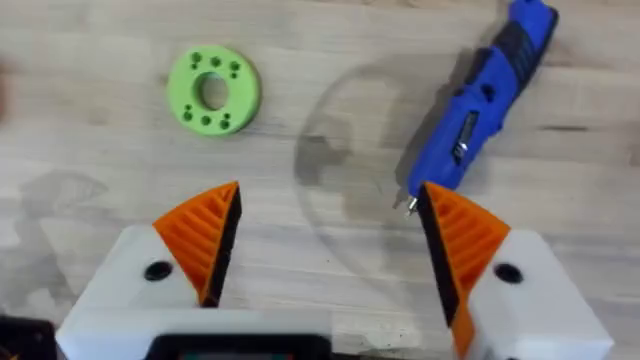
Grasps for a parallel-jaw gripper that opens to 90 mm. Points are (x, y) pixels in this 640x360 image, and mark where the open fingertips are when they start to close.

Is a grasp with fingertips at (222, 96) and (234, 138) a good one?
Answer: Yes

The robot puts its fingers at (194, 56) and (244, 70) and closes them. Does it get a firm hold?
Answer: No

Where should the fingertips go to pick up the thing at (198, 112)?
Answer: [[217, 89], [221, 36]]

